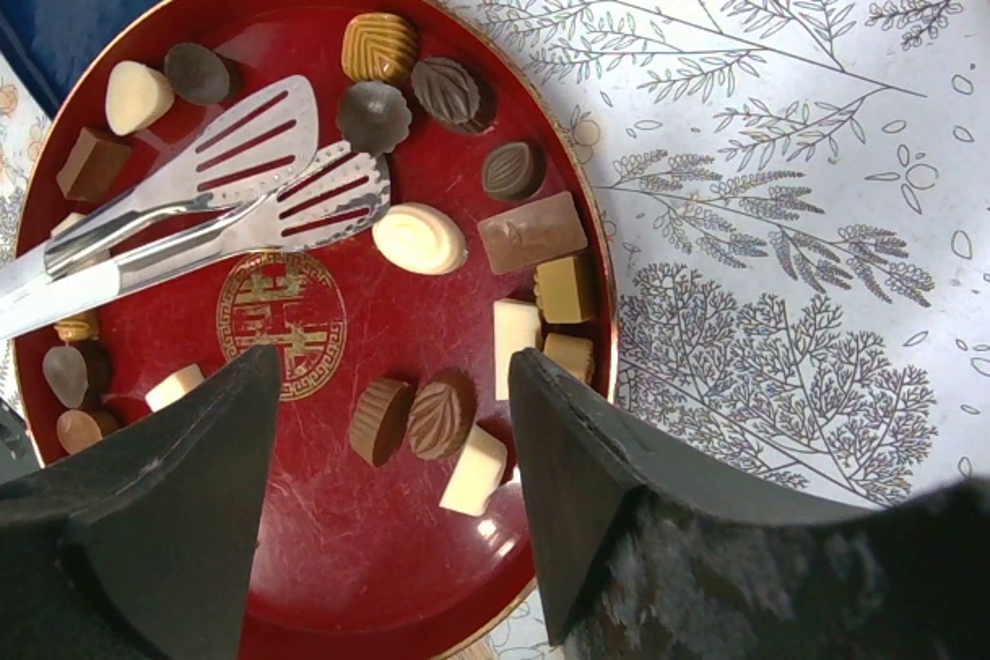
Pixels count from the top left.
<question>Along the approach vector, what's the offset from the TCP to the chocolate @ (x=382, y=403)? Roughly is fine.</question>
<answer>6 centimeters</answer>
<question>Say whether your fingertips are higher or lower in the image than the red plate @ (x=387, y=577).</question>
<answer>higher</answer>
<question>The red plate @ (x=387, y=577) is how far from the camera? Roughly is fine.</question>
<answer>30 centimeters</answer>
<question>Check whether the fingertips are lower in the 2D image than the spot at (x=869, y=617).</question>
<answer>no</answer>
